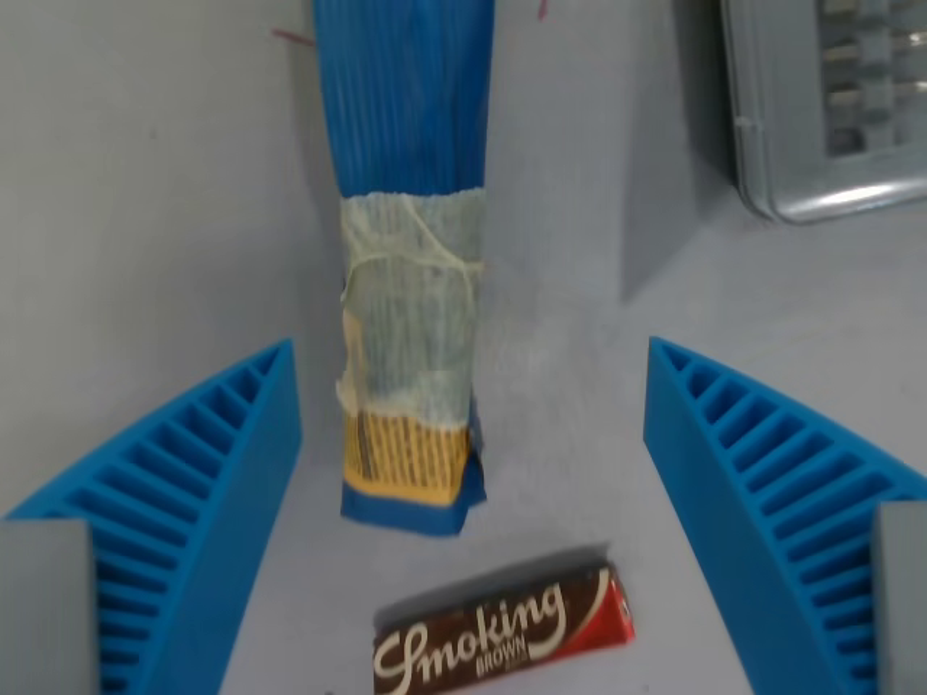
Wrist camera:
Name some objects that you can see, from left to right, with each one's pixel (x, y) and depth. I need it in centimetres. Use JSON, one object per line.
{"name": "blue plastic packet", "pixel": [406, 83], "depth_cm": 17.0}
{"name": "brown rolling paper pack", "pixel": [577, 613], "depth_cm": 24.7}

